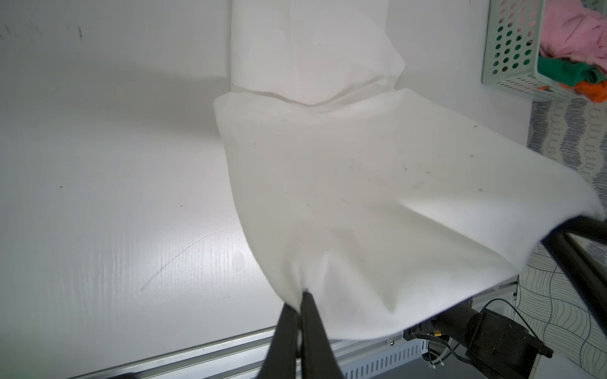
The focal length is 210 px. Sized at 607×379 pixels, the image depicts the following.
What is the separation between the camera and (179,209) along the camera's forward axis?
240 millimetres

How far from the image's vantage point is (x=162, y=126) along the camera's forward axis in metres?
0.227

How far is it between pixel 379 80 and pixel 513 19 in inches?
11.65

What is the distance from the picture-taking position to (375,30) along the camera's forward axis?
0.312 m

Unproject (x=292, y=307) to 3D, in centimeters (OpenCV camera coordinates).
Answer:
(-0.3, 4.5, 8.3)

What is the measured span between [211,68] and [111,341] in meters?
0.299

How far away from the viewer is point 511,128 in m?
0.472

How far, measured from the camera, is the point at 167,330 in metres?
0.247

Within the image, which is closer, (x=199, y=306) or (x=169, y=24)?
(x=169, y=24)

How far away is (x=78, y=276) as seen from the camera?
212 mm

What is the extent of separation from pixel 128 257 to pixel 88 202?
6.5 centimetres

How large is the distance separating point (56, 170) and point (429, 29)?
521mm

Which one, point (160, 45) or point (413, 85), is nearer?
point (160, 45)

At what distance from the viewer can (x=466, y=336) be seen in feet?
1.187

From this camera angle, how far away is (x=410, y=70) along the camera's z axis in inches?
13.53

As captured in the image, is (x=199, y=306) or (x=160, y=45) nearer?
(x=160, y=45)

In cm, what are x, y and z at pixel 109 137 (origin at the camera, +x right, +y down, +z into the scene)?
(-18.9, -4.4, 21.2)
